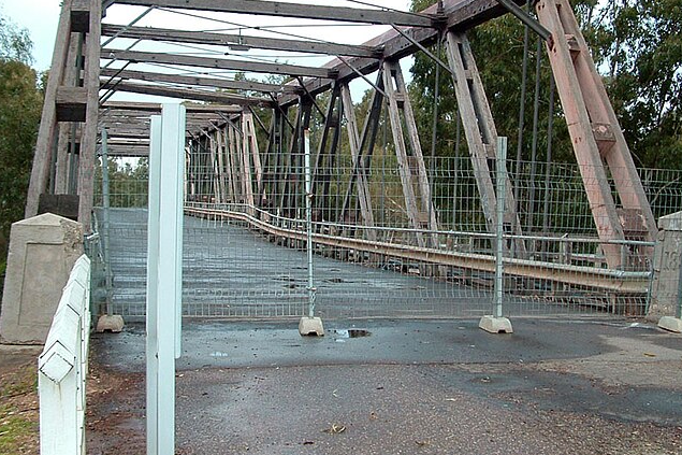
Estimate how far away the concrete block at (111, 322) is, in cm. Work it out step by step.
Opposite edges: (96, 324), (124, 323)
Actual span ≈ 27.7 cm
Apparent span = √((124 − 96)² + (324 − 323)²) = 28 px
Focal length ≈ 850 px
Distance from the camera = focal length × actual span / apparent span = 850 × 27.7 / 28 = 840.9 cm
